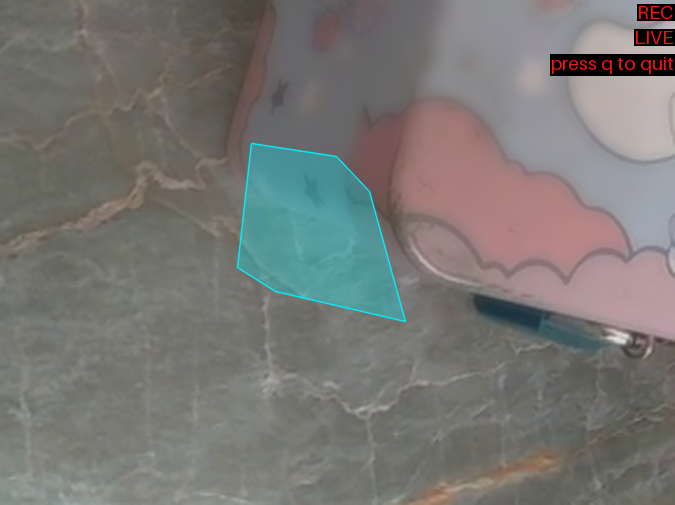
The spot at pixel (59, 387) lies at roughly 7.3 inches from the camera.
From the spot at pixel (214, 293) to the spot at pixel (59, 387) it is 1.4 inches.
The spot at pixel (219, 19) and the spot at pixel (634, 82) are 3.4 inches apart.
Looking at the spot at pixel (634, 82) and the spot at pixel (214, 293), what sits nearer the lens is the spot at pixel (634, 82).
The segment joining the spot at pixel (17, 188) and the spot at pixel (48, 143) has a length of 0.4 inches.
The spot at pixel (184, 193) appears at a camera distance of 7.5 inches.
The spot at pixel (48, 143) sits 7.0 inches from the camera.
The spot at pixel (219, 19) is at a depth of 7.4 inches.
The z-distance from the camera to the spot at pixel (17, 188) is 6.9 inches.
